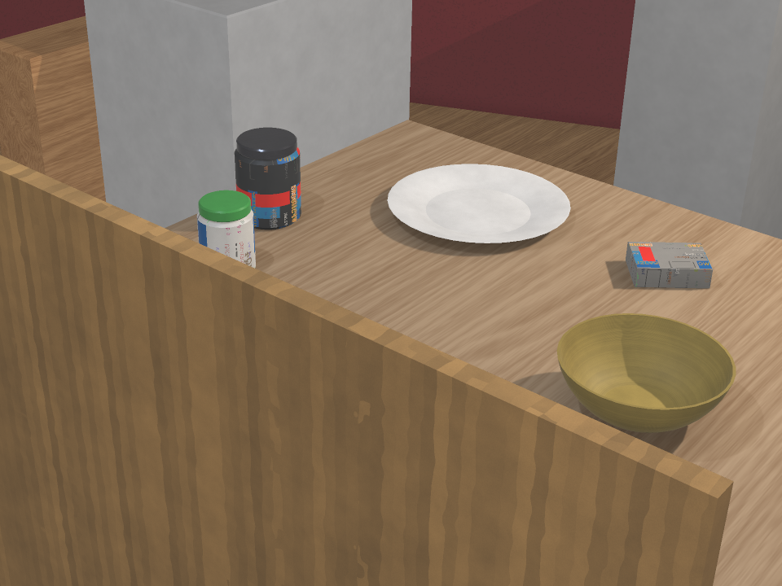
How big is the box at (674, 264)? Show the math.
Physical size: about 10.3 cm
Edge pixels: (626, 264), (710, 265)
Apparent size = sqrt((710 - 626)^2 + (265 - 264)^2) = 84 px
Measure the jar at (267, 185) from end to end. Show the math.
Physical size: about 13.6 cm
Edge pixels: (266, 127), (268, 228)
Apparent size = sqrt((268 - 266)^2 + (228 - 127)^2) = 101 px
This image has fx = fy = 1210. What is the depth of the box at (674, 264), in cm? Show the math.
Depth = focal length * physical size / apparent size = 1210 * 10.3 / 84 = 148.4 cm
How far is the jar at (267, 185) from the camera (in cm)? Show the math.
Depth = focal length * physical size / apparent size = 1210 * 13.6 / 101 = 162.9 cm
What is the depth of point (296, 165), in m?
1.614
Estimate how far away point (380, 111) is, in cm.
279.6
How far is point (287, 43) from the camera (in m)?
2.475
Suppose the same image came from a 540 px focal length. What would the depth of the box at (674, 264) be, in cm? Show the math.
Depth = focal length * physical size / apparent size = 540 * 10.3 / 84 = 66.2 cm
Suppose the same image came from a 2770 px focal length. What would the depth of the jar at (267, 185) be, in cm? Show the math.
Depth = focal length * physical size / apparent size = 2770 * 13.6 / 101 = 373.0 cm
